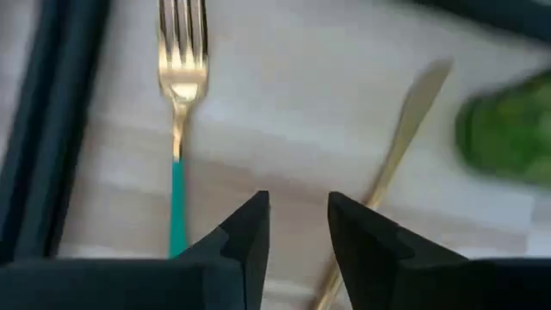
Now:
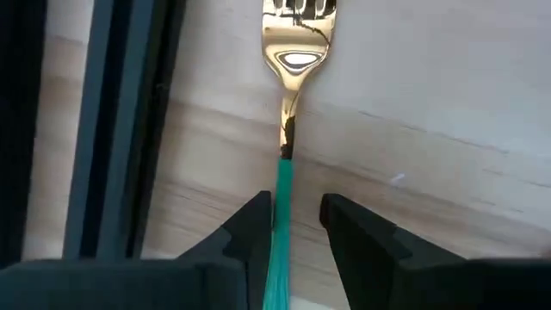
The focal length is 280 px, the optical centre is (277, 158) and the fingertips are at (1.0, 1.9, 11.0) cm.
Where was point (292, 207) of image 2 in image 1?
[187, 193]
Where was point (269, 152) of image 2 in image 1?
[167, 156]
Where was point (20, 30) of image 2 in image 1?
out of view
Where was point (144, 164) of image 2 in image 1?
[66, 170]
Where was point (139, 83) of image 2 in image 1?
[65, 108]
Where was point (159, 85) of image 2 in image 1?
[82, 110]
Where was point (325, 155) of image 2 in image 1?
[209, 154]
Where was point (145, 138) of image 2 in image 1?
[67, 151]
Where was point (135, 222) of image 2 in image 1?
[54, 223]
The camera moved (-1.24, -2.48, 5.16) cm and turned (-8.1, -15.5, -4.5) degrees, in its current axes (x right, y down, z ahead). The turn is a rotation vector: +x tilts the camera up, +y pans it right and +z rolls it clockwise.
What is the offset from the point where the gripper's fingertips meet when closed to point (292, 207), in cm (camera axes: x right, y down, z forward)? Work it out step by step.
In image 1: (187, 193)
Lens distortion: small
With the camera's turn undone = (187, 193) rotated by (8.1, 15.5, 4.5) degrees = (265, 148)
Disparity in y = 148 − 207 = -59 px
Pixels from centre = 148 − 158 = -10 px
Depth = (focal length × move down − pixels from centre × move ahead) ÷ disparity = (280 × (-2.48) − (-10) × 5.16) ÷ (-59) = (-694.4 − (-51.6)) ÷ (-59) = -642.8 ÷ (-59) = 10.9 cm
Right of the camera = (x − centre x) × depth ÷ focal length = (292 − 277) × 10.9 ÷ 280 = 0.6 cm
Down from the camera = (y − centre y) × depth ÷ focal length = (207 − 158) × 10.9 ÷ 280 = 1.9 cm
From the fingertips = (right, down, depth) − fingertips = (0.6, 1.9, 10.9) − (1.0, 1.9, 11.0) = (-0.4, 0.0, -0.1) cm
Between the fingers? yes
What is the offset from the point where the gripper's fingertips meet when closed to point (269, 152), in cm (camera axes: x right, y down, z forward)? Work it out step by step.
In image 1: (167, 156)
Lens distortion: small
With the camera's turn undone = (167, 156) rotated by (8.1, 15.5, 4.5) degrees = (249, 112)
Disparity in y = 112 − 152 = -40 px
Pixels from centre = 112 − 158 = -46 px
Depth = (focal length × move down − pixels from centre × move ahead) ÷ disparity = (280 × (-2.48) − (-46) × 5.16) ÷ (-40) = (-694.4 − (-237.36)) ÷ (-40) = -457.04 ÷ (-40) = 11.4 cm
Right of the camera = (x − centre x) × depth ÷ focal length = (269 − 277) × 11.4 ÷ 280 = -0.3 cm
Down from the camera = (y − centre y) × depth ÷ focal length = (152 − 158) × 11.4 ÷ 280 = -0.2 cm
From the fingertips = (right, down, depth) − fingertips = (-0.3, -0.2, 11.4) − (1.0, 1.9, 11.0) = (-1.3, -2.1, 0.4) cm
Between the fingers? no
